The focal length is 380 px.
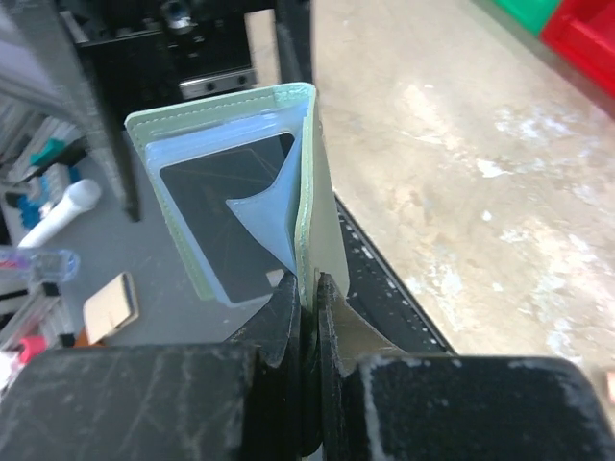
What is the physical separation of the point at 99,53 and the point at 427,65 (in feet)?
1.110

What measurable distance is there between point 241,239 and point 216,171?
3.6cm

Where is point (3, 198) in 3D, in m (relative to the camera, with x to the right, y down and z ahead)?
(-0.594, -0.073, 0.711)

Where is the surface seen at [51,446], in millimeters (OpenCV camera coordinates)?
(-20, 16, 29)

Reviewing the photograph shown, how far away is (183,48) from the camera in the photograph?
0.208 m

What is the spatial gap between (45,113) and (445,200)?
71.1 centimetres

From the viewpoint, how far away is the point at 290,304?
10.6cm

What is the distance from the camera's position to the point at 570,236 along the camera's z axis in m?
0.338

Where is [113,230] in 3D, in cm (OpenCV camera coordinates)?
(-33.4, -1.1, 62.3)

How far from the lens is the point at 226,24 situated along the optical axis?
8.18 inches

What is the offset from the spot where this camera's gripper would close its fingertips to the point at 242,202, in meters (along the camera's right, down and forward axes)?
(-0.029, -0.032, 0.008)

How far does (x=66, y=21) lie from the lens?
0.539 feet

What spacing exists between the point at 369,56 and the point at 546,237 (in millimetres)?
280

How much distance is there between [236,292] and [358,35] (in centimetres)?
39.1

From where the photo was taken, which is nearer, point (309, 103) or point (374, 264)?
point (309, 103)

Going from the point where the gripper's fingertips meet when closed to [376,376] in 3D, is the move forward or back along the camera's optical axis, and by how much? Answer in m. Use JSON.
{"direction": "back", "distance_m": 0.117}

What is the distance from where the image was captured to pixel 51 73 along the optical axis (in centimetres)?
16.0

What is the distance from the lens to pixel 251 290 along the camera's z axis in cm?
19.1

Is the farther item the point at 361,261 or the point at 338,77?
the point at 338,77

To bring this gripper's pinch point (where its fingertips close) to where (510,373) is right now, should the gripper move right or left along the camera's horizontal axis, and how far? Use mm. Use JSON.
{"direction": "right", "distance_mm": 18}

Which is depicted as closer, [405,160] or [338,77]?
[405,160]

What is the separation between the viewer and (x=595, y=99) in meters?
0.338

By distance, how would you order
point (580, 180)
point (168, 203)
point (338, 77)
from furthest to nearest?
1. point (338, 77)
2. point (580, 180)
3. point (168, 203)

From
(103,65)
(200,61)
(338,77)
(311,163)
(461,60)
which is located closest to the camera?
(311,163)

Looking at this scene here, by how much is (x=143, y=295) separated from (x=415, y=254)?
16.33 inches

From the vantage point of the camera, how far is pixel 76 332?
0.645 m

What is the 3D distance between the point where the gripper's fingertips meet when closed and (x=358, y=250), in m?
0.283
